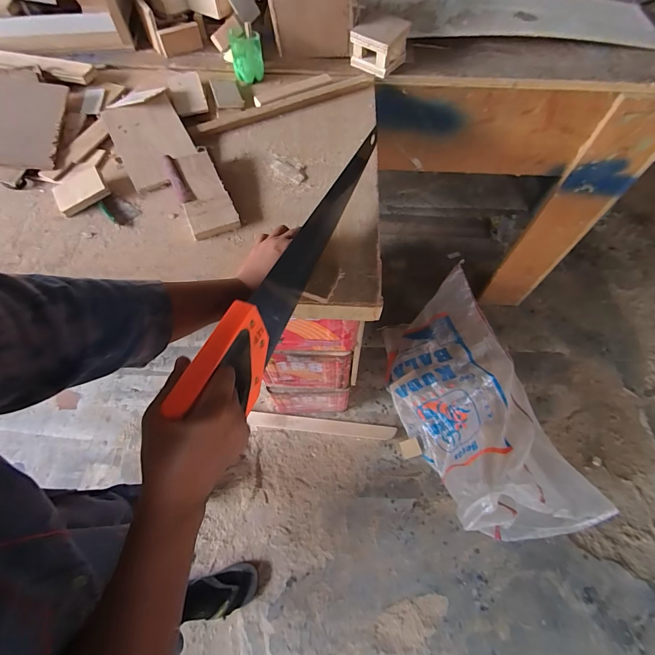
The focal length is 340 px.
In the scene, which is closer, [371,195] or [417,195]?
[371,195]

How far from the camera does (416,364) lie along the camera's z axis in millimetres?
1099

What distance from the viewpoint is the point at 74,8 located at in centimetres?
66.3

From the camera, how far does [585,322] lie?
1291 mm

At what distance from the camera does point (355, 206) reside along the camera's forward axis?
536 millimetres

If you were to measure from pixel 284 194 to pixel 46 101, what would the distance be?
0.470 metres

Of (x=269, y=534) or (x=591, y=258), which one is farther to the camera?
(x=591, y=258)

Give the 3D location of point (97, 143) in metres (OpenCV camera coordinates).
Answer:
(-0.388, -0.310, 0.580)

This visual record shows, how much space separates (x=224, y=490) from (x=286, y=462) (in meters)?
0.205

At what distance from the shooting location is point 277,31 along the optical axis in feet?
2.201

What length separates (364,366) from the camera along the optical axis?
48.24 inches

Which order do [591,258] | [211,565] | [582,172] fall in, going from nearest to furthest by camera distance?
[582,172] < [211,565] < [591,258]

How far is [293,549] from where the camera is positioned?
99.0 cm

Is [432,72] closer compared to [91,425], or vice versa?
[432,72]

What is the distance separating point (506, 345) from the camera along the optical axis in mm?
1243

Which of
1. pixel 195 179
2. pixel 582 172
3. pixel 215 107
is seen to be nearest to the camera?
pixel 195 179

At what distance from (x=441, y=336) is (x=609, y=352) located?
654 mm

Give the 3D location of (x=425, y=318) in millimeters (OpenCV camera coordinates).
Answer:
(332, -30, 1160)

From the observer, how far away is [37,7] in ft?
2.209

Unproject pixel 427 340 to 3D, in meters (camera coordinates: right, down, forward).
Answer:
(0.321, 0.041, 1.107)

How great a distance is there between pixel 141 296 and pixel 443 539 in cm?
103.5

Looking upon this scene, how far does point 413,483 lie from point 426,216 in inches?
43.65

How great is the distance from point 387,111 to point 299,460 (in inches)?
38.95
